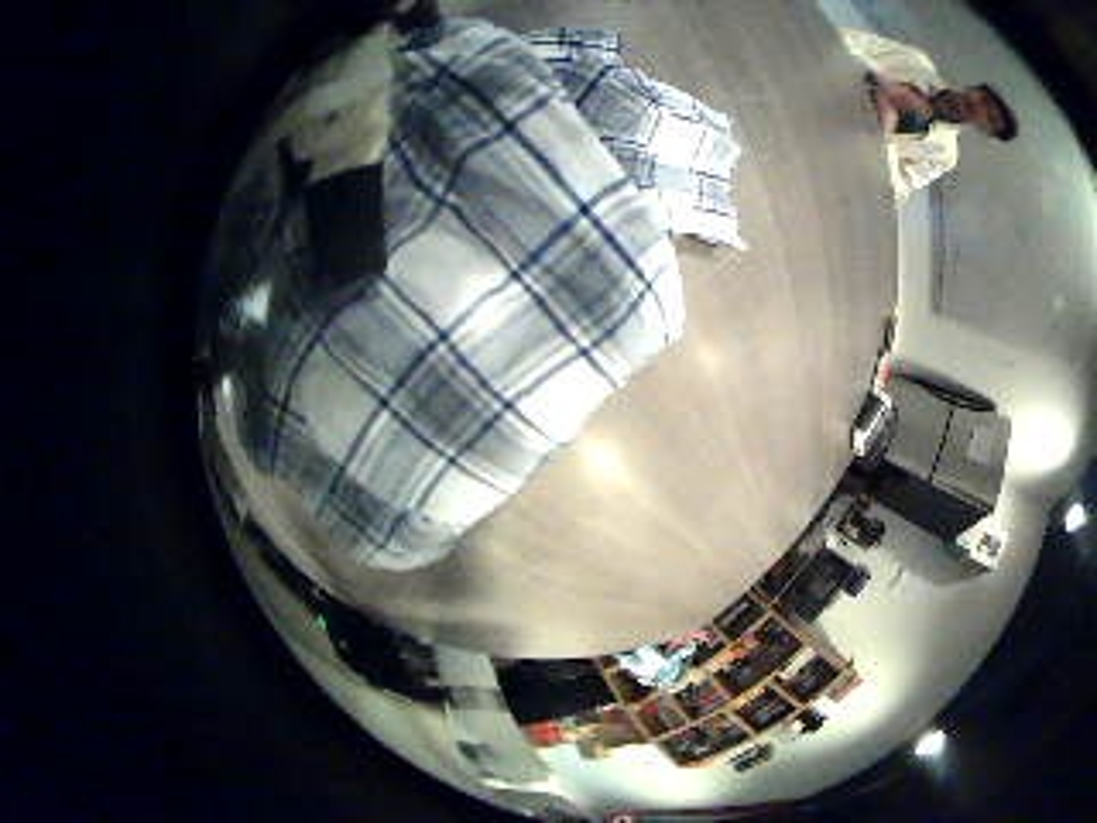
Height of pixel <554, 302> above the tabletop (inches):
2.4
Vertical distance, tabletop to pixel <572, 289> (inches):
2.5
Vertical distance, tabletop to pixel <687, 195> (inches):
0.0
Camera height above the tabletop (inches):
5.7
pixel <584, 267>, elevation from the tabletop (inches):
2.5
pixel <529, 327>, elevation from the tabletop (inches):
2.4
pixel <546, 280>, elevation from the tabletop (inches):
2.5
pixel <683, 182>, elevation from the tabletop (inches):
0.0
